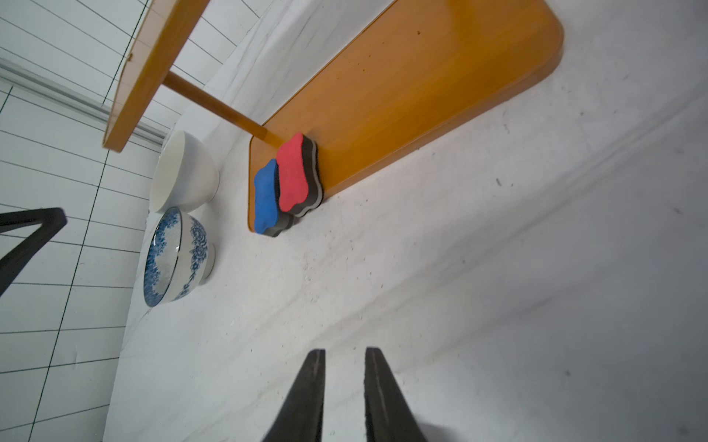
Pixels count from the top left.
What's the lateral misalignment of the white bowl at pixel [185, 180] relative to the jaws (centimetres)? Round it. Use a full sentence. To be in line with the white bowl at pixel [185, 180], the fingertips should slide 22 cm left.
Tell me how much farther the gripper must advance to line up with the white bowl at pixel [185, 180]. [centimetres] Round it. Use a full sentence. Along where the gripper points, the separation between its tips and the white bowl at pixel [185, 180] is 26 cm.
